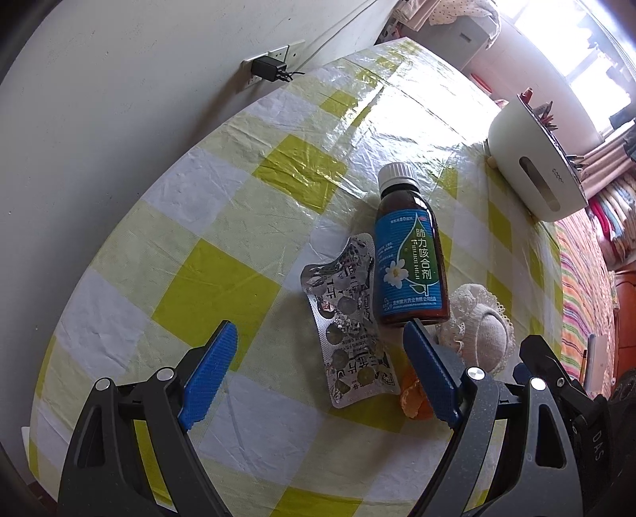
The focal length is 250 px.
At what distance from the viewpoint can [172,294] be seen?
11.8 centimetres

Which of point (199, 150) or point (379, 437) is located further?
point (199, 150)

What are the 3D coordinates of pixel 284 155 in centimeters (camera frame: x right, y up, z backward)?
(-2.6, 8.0, -17.1)

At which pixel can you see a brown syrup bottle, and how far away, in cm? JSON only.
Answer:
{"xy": [412, 247], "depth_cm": 13.0}

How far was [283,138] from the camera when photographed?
17.6 centimetres

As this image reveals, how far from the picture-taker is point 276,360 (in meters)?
0.125

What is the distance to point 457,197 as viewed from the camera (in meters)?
0.226

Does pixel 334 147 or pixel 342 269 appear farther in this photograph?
pixel 334 147

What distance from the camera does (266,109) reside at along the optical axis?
183 mm

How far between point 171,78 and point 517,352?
1.947ft

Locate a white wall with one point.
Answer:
(99, 139)

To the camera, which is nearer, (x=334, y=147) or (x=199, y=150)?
(x=199, y=150)

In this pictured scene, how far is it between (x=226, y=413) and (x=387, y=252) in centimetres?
12.8

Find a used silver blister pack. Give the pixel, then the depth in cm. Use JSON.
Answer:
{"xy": [350, 322], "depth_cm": 14.0}

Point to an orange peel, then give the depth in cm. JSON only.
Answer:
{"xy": [415, 396], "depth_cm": 12.1}

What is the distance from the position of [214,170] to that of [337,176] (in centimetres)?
9.1

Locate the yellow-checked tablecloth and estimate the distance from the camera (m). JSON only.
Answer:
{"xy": [223, 278], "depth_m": 0.130}

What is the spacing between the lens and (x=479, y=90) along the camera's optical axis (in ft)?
1.689

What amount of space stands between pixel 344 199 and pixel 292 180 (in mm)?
40

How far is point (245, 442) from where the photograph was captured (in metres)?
0.103

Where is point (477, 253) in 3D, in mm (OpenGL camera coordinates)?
(157, 8, -208)

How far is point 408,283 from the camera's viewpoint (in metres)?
0.124
